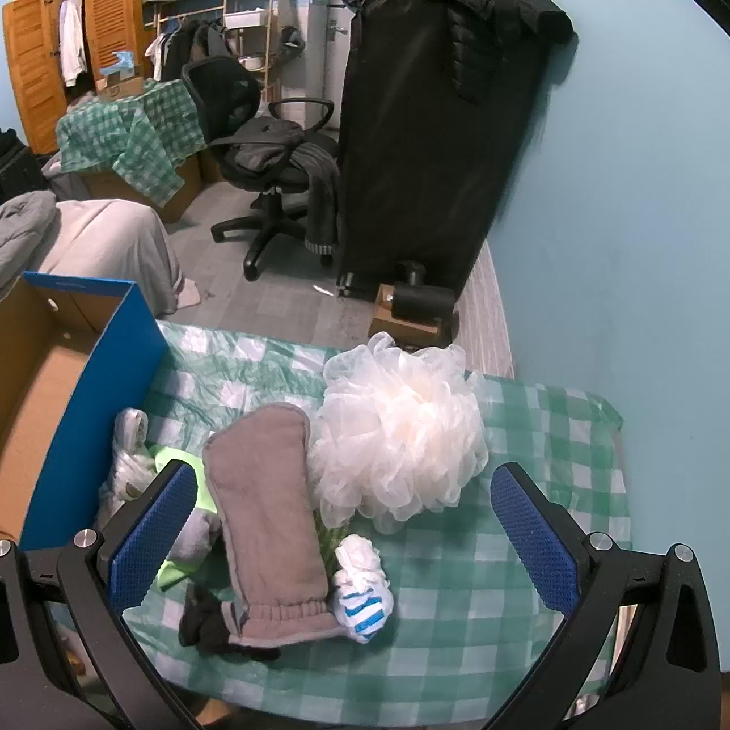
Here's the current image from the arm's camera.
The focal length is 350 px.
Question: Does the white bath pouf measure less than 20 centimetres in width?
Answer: yes

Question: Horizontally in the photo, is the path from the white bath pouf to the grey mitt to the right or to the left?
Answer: left

